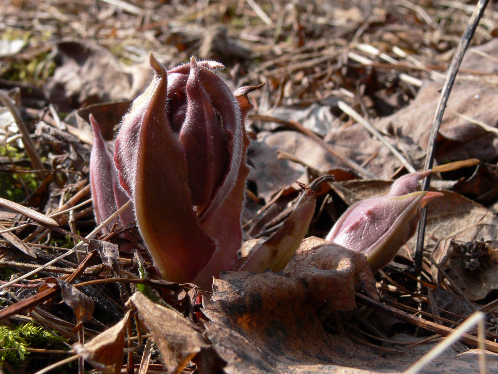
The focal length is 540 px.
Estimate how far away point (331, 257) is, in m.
0.149
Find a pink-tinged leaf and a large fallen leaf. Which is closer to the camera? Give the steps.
Pink-tinged leaf: pixel (160, 183), depth ≈ 13.3 cm
Large fallen leaf: pixel (86, 76), depth ≈ 26.5 cm
Comparison: 13.3 < 26.5
Closer: pink-tinged leaf
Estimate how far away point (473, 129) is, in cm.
20.9
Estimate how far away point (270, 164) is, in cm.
21.5
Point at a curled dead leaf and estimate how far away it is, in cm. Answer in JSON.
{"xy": [77, 302], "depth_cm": 12.4}
